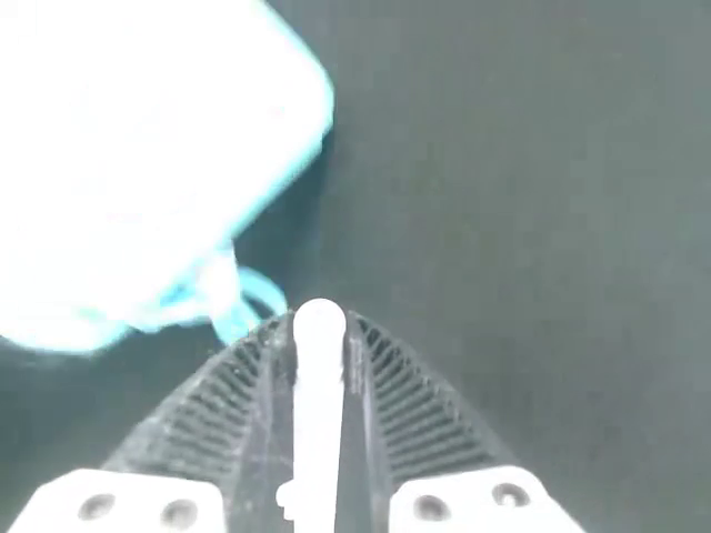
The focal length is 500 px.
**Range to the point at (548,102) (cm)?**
32.9 centimetres

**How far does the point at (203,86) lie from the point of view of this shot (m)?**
0.282 metres

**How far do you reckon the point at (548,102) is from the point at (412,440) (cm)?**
29.8 centimetres

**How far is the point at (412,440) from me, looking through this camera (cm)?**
9.1 centimetres

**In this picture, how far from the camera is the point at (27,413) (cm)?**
24.8 centimetres

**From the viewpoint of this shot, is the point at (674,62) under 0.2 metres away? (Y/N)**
N

